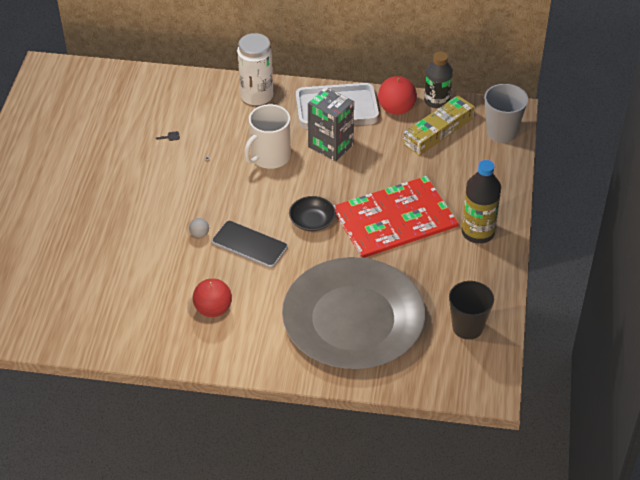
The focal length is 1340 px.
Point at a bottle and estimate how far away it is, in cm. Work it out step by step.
Location: (481, 204)
Edges: (465, 200), (498, 203)
Size in pixels = √((498 − 465)² + (203 − 200)²) = 33 px
True size ≈ 6.3 cm
Distance from the camera = focal length × true size ÷ size in pixels = 1340 × 6.3 ÷ 33 = 255.8 cm
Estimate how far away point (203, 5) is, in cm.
318.4
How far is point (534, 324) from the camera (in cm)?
363.6
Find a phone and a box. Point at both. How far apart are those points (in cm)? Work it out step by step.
Phone: at (249, 244), depth ≈ 262.5 cm
Box: at (330, 123), depth ≈ 271.9 cm
Gap across the image ≈ 29.3 cm
Depth gap = 271.9 − 262.5 = 9.4 cm
Distance = √(gap across the image² + depth gap²) = √(29.3² + 9.4²) = 30.8 cm
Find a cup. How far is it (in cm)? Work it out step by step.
Location: (504, 111)
Edges: (506, 84), (506, 142)
Size in pixels = 142 − 84 = 58 px
True size ≈ 12.2 cm
Distance from the camera = focal length × true size ÷ size in pixels = 1340 × 12.2 ÷ 58 = 281.9 cm
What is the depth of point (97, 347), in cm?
246.7
